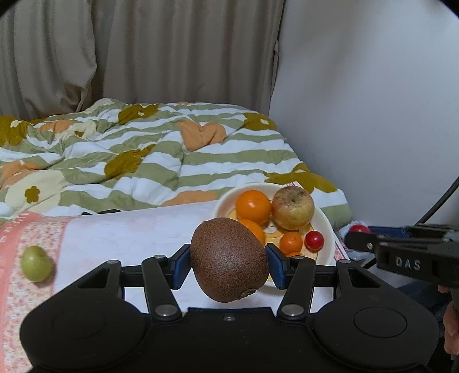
To place the white fruit bowl located at (319, 223) at the brown kiwi, the robot would have to move it horizontally to the left in the image.
the depth move for the brown kiwi to reach the white fruit bowl located at (319, 223), relative to the camera, is farther
